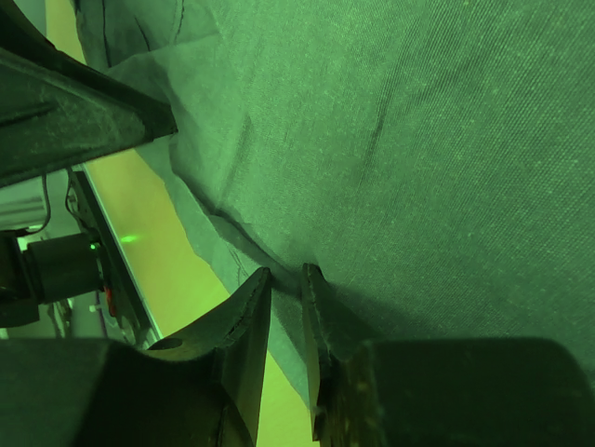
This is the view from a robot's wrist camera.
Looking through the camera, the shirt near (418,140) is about 9 cm away.
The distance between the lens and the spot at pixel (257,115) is 14 cm.
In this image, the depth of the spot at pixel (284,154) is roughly 13 cm.
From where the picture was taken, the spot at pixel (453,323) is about 10 cm away.
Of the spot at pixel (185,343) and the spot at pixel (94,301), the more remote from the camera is the spot at pixel (94,301).
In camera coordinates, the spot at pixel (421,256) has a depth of 10 cm.
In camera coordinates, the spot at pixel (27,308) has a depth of 32 cm.
